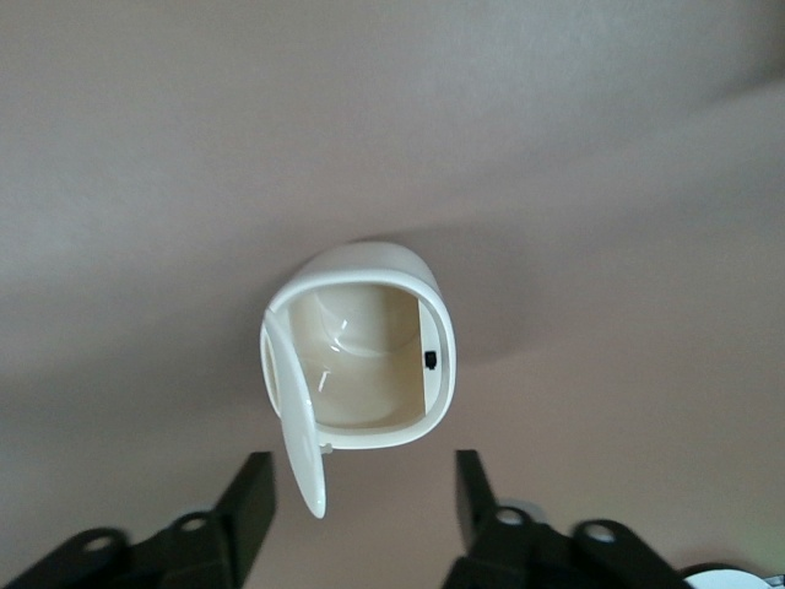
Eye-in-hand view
- finger-to-trash can at 369,356 gap: 29.5 cm
